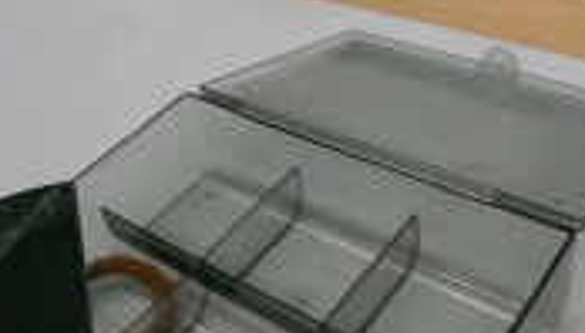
(1) Please compute the straight-line distance between the surface at 112,270 and the surface at 479,203. Use mm. Roughly is fine. Write numbers in words.
Solution: One hundred fifty millimetres.
(2) Give the pixel coordinates of the box.
Solution: 516,264
(3) How far from the camera would you say the surface at 395,5 is in mm? Roughly is fine. Write numbers in words.
Solution: Four hundred eighty-three millimetres.
